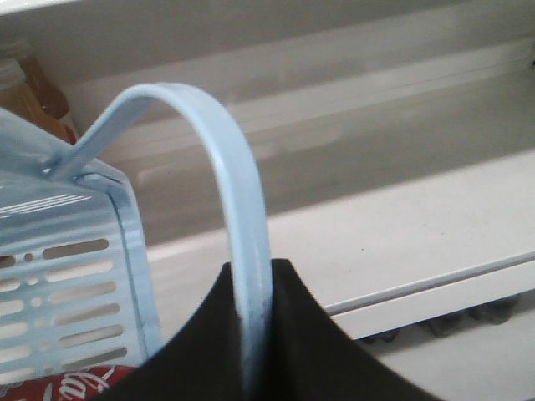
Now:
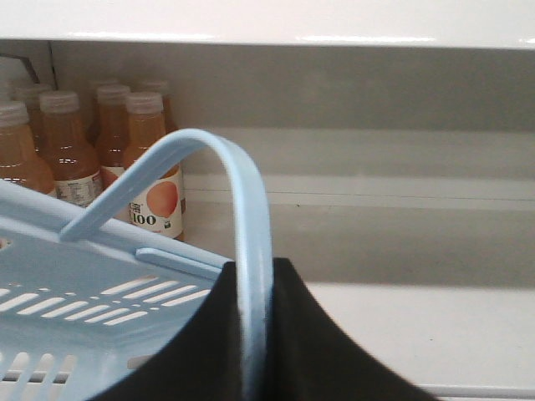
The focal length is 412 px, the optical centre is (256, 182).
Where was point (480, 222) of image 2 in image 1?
[396, 113]
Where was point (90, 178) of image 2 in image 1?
out of view
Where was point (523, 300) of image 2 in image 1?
[443, 185]
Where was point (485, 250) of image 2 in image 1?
[403, 142]
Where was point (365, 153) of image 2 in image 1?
[272, 69]
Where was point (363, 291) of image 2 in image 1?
[294, 216]
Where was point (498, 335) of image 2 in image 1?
[423, 227]
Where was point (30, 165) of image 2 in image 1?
out of view
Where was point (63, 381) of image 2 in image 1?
out of view
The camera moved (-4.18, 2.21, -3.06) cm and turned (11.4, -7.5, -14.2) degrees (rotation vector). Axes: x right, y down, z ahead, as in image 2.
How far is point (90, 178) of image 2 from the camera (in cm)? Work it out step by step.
In image 1: out of view, so can't triangulate
Estimated depth ≈ 51.2 cm
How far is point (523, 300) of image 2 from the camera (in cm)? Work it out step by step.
In image 1: (443, 185)
Lens distortion: small
With the camera's turn undone = (443, 185) rotated by (-11.4, 7.5, 14.2) degrees = (502, 329)
Shift in y = 329 − 300 = 29 px
Pixels from centre = 329 − 182 = 147 px
Depth = (focal length × move down − pixels from centre × move ahead) / shift = (412 × 2.21 − 147 × (-3.06)) / 29 = (910.52 − (-449.82)) / 29 = 1360.34 / 29 = 46.9 cm
